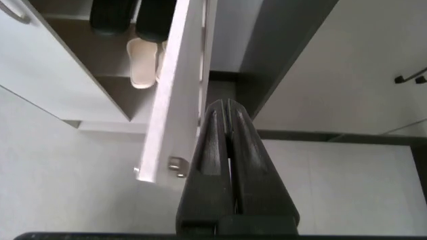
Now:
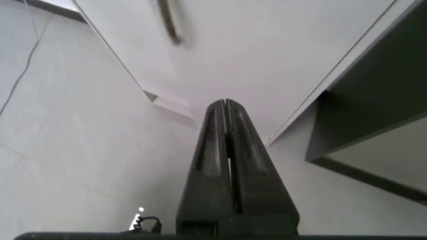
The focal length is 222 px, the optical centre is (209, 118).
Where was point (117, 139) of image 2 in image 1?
[49, 177]
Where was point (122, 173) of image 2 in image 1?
[65, 210]
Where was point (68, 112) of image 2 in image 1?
out of view
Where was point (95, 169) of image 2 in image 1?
[32, 217]
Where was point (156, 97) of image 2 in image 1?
[81, 122]
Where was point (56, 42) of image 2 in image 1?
out of view
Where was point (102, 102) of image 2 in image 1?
[19, 145]
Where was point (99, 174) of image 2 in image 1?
[39, 220]
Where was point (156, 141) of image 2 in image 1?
[93, 165]
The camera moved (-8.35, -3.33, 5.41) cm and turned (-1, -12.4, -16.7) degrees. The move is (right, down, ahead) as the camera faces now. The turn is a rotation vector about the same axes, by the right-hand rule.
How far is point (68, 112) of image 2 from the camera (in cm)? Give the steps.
In image 1: out of view, so can't triangulate
Depth ≈ 103.0 cm
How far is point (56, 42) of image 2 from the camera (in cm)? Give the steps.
In image 1: out of view, so can't triangulate
Depth ≈ 114.9 cm
